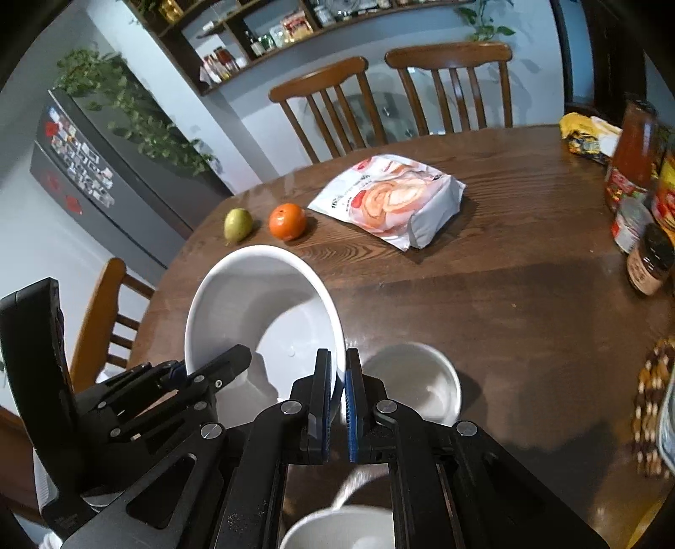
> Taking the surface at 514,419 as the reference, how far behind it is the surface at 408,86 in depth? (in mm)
485 mm
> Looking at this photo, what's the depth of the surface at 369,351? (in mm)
267 mm
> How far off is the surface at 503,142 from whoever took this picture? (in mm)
347 mm
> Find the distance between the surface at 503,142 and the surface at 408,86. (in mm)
519 mm
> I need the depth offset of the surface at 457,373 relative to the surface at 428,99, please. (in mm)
-724 mm
